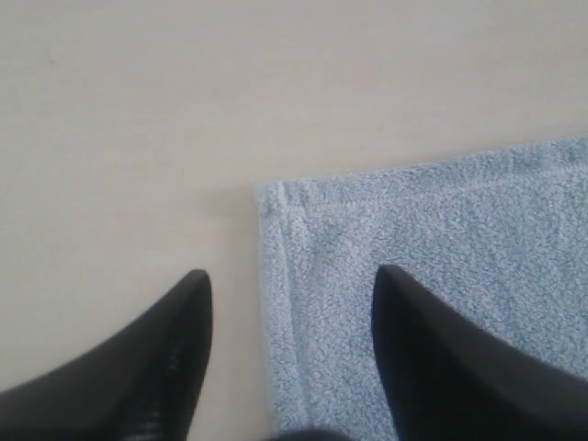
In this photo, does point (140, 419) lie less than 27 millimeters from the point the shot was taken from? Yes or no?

no

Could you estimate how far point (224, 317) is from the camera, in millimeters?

Looks like 265 millimeters.

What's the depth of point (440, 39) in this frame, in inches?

I'd estimate 12.9 inches.

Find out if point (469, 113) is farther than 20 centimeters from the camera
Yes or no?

yes

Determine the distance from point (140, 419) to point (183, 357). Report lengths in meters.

My estimate is 0.027 meters.

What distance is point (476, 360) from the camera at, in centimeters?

Close to 7.2 centimeters.

